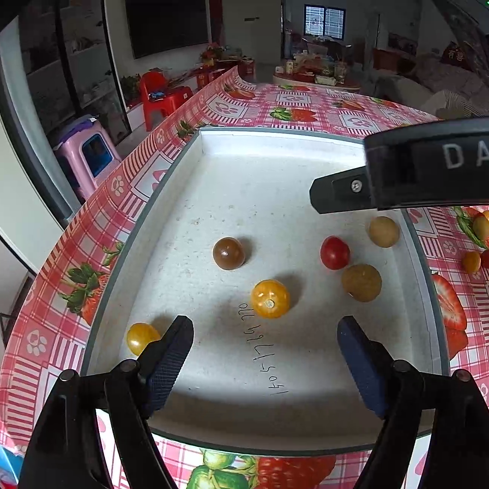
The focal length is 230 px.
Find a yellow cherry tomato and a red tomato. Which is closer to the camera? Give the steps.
Yellow cherry tomato: pixel (269, 296), depth ≈ 13.1 cm
Red tomato: pixel (334, 250), depth ≈ 15.4 cm
Comparison: 13.1 < 15.4
Closer: yellow cherry tomato
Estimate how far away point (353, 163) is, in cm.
25.5
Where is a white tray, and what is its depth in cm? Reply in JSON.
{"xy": [242, 184], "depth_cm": 22.6}
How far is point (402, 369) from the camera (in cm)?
6.6
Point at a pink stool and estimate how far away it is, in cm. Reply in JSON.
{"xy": [85, 150], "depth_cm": 86.7}
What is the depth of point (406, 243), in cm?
15.6
